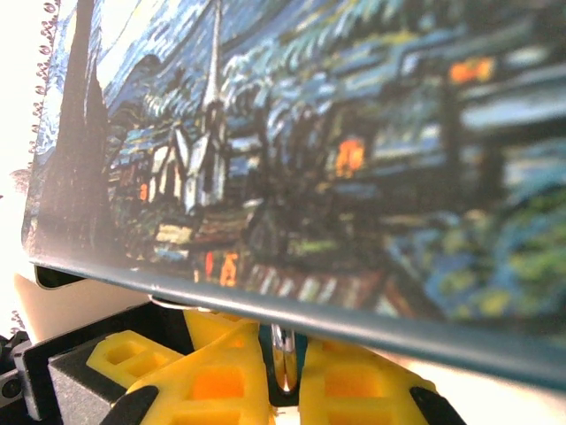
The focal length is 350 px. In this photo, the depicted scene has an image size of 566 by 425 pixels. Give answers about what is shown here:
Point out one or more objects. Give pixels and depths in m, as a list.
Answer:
- small silvery metal padlock [281,340]: 0.075 m

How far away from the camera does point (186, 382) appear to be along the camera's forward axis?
0.07m

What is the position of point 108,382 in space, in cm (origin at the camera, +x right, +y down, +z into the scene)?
(-5.0, 4.7, 9.8)

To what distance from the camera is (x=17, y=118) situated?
0.53m

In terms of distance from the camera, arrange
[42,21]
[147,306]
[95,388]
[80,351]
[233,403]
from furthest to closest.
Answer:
[42,21]
[147,306]
[80,351]
[95,388]
[233,403]

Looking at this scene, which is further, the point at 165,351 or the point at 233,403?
the point at 165,351

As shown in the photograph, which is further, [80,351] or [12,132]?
[12,132]

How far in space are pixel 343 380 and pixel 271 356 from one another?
0.054 ft

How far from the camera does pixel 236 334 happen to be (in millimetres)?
84

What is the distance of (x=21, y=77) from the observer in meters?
0.52

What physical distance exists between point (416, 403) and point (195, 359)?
44mm

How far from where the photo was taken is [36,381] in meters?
0.12

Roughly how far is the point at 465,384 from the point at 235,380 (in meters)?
0.08

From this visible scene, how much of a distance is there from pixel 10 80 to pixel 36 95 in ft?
0.12

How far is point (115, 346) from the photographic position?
0.379 ft

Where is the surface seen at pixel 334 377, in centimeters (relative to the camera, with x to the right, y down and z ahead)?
(1.0, 3.2, 6.9)

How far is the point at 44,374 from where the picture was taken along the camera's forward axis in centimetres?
11.9

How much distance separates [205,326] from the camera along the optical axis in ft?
0.44
